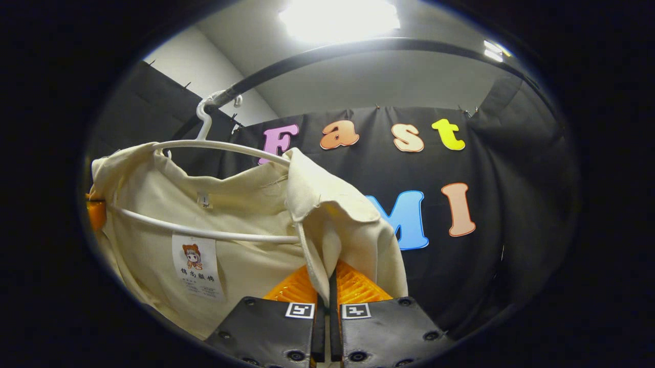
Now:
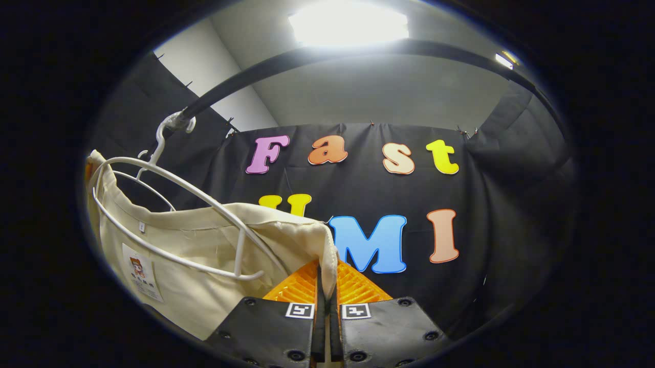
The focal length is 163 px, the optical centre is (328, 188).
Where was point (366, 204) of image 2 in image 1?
[383, 183]
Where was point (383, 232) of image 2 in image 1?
[402, 209]
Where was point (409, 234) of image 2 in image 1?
[427, 208]
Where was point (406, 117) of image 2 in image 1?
[406, 100]
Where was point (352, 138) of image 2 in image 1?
[361, 121]
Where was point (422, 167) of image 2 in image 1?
[431, 144]
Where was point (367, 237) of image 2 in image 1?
[388, 214]
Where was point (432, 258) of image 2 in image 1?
[451, 232]
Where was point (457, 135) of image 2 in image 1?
[459, 114]
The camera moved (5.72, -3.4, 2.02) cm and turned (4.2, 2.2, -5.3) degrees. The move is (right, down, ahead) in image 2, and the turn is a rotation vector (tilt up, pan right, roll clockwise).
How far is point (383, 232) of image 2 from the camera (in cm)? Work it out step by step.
Match in image 1: (402, 209)
Lens distortion: too large to triangulate
Depth by eye ~ 63.9 cm
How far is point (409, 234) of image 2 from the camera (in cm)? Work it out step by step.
Match in image 1: (427, 208)
Lens distortion: too large to triangulate
Depth by eye ~ 61.4 cm
